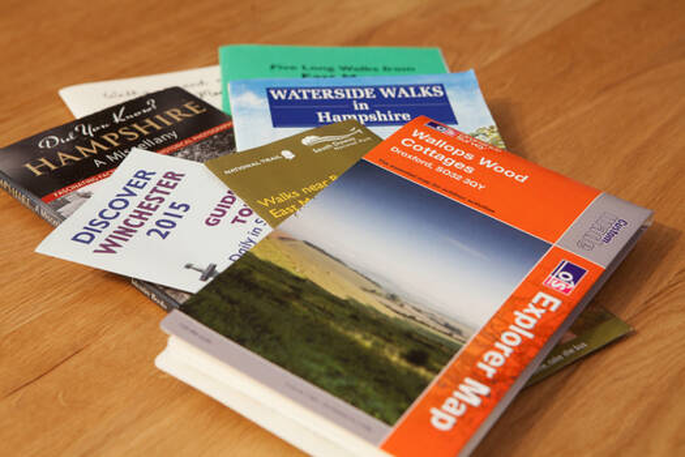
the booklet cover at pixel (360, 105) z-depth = 643 mm.
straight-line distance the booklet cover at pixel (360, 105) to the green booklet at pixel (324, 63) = 68 mm.
